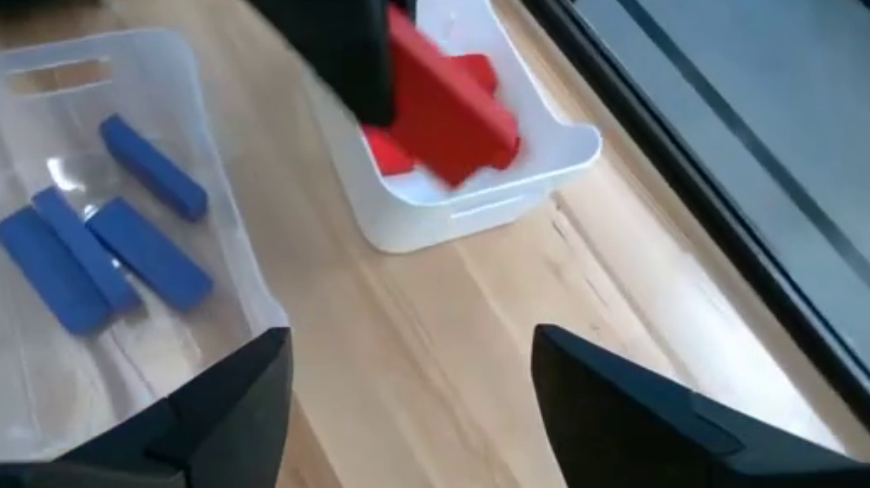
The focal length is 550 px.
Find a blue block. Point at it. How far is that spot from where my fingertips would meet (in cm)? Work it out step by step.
Where the fingertips would meet: pixel (421, 348), depth ≈ 10.9 cm
Blue block: pixel (131, 149), depth ≈ 32.2 cm
Forward = object depth - fingertip depth = 32.2 - 10.9 = 21.3 cm
Right of the fingertips ≈ -14.9 cm
Down from the fingertips ≈ -8.0 cm
Straight-line distance = √(forward² + right² + down²) = √(21.3² + (-14.9)² + (-8.0)²) = 27.2 cm
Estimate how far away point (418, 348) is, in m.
0.33
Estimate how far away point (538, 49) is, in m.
0.45
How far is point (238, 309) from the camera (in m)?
0.32
